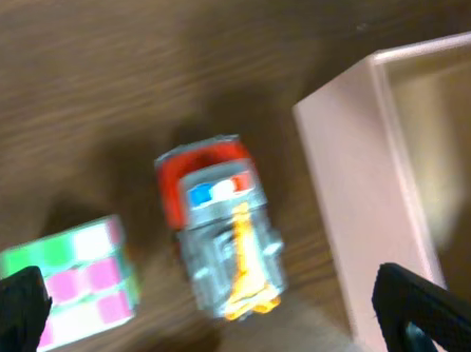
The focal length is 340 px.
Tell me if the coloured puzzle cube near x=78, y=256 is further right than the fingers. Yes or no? no
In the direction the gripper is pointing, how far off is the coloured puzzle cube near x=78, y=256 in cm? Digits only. 7.2
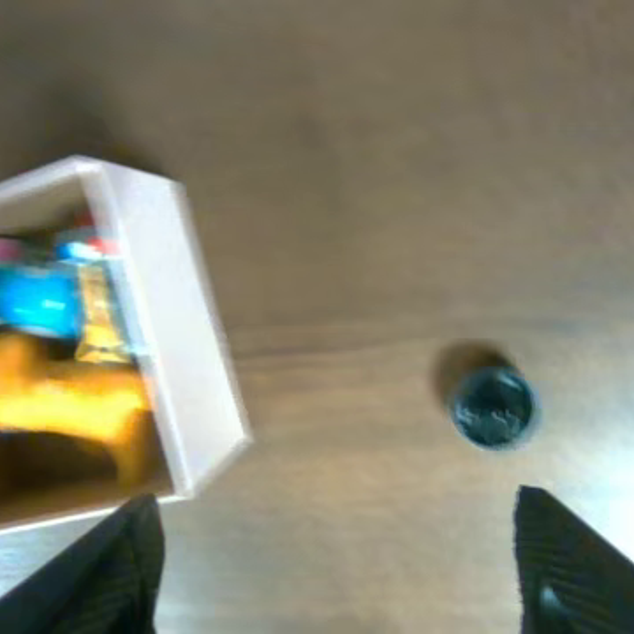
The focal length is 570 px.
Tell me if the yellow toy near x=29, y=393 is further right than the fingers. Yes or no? no
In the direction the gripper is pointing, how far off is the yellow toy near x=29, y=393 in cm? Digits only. 23.2
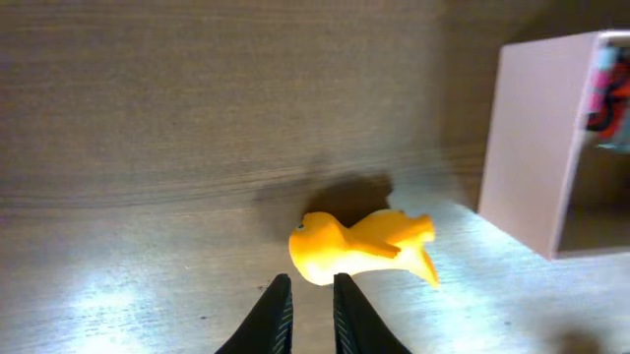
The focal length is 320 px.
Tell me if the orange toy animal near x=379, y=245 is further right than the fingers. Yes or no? yes
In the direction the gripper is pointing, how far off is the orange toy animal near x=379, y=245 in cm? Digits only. 16.3
